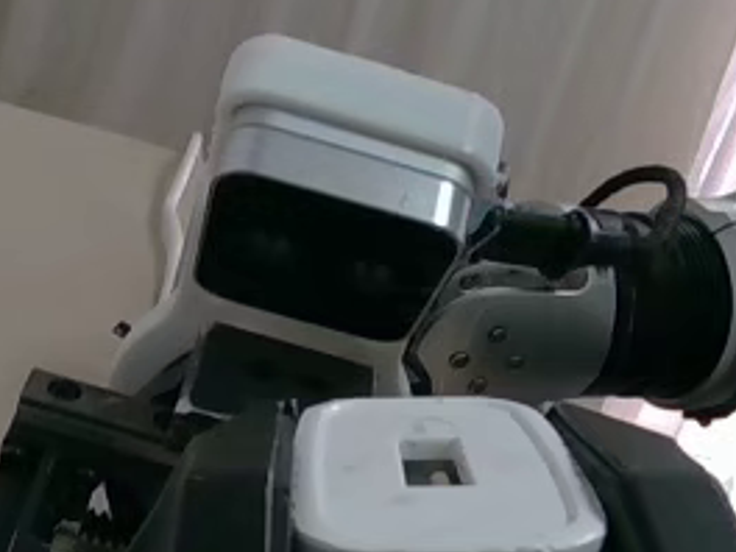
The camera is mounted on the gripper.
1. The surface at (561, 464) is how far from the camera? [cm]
about 8.2 centimeters
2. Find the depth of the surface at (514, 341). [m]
about 0.319 meters
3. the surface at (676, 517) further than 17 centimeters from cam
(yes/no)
no
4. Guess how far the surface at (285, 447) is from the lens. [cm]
about 8.4 centimeters
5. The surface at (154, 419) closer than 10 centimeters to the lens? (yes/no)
no
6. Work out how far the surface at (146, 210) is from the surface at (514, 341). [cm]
about 27.1 centimeters
